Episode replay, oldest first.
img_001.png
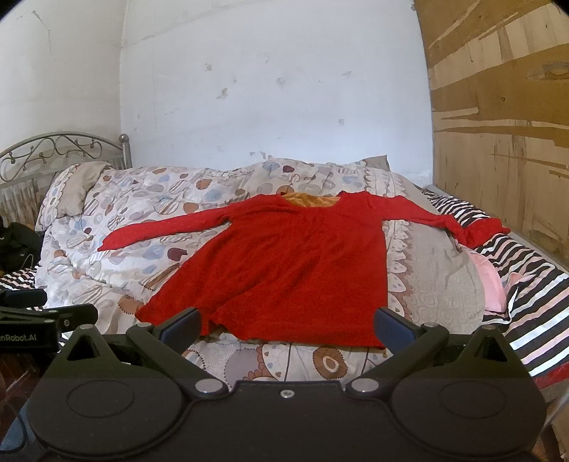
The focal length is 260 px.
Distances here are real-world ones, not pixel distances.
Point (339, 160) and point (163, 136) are 1.29 metres apart.
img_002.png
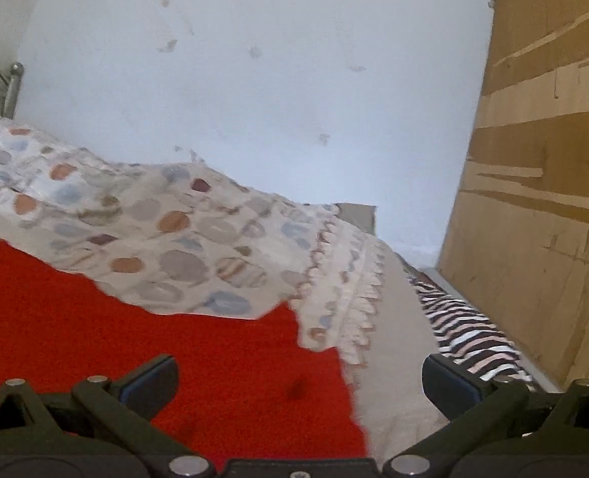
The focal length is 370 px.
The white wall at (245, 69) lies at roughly 1.45 metres from the camera.
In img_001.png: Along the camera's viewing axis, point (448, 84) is 1.02 metres out.
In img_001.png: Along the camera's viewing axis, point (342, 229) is 0.52 metres out.
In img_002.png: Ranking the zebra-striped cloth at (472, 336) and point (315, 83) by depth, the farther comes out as point (315, 83).
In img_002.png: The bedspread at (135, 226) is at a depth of 0.60 metres.
